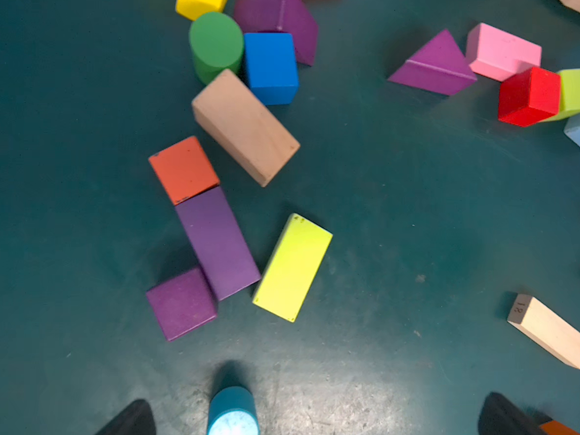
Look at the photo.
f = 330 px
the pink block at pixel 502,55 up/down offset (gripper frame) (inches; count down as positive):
-3
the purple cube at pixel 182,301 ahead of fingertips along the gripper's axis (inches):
3
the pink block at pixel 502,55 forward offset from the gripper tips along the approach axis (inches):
9
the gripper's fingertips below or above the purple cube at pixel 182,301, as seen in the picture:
below
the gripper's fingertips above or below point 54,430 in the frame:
above
